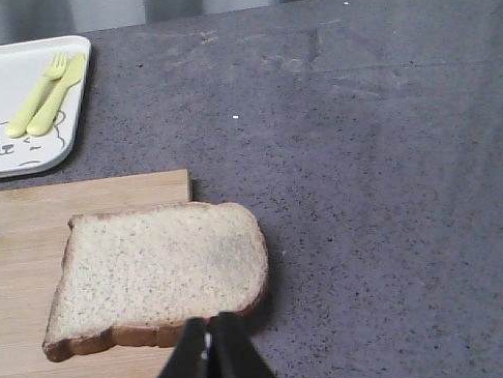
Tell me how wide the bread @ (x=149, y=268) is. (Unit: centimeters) 13.5 centimeters
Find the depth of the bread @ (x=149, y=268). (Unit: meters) 0.333 meters
